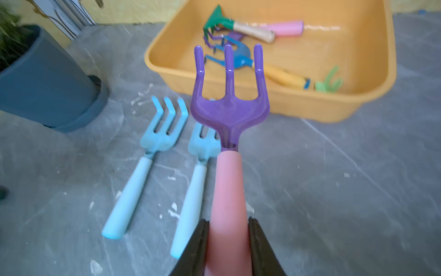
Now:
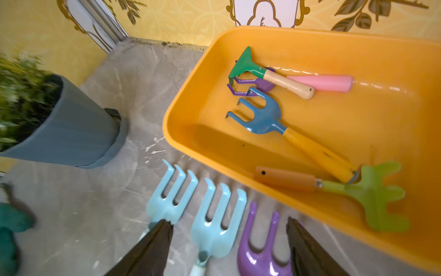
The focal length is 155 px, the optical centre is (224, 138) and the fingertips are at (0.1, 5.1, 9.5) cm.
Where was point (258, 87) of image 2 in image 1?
[230, 38]
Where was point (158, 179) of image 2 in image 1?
[148, 122]
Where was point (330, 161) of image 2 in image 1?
[289, 76]
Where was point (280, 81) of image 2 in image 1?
[247, 29]
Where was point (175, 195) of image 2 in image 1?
[168, 129]
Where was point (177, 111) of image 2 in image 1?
[159, 50]
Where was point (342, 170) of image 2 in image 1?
[298, 80]
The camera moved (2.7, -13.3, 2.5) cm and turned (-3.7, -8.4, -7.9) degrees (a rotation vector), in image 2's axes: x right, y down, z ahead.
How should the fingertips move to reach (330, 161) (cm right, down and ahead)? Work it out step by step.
In image 1: (289, 76)
Lens distortion: small, but non-square pixels can throw off triangulation
Estimated depth: about 21.1 cm
Right of the camera: about 14.3 cm
Down from the camera: about 2.8 cm
From the fingertips = (right, down, depth) - fingertips = (14.3, 2.8, 21.1) - (0.1, 5.1, 9.5) = (14.2, -2.3, 11.6) cm
If I closed now, would that point be between the fingertips? no
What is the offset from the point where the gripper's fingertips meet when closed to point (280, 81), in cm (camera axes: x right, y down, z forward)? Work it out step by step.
In image 1: (247, 29)
Lens distortion: small, but non-square pixels can throw off triangulation
Estimated depth: about 28.1 cm
Right of the camera: about 10.1 cm
Down from the camera: about -9.7 cm
From the fingertips = (right, down, depth) - fingertips = (10.1, -9.7, 28.1) - (0.1, 5.1, 9.5) = (10.0, -14.8, 18.6) cm
If I closed now, would that point be between the fingertips? no
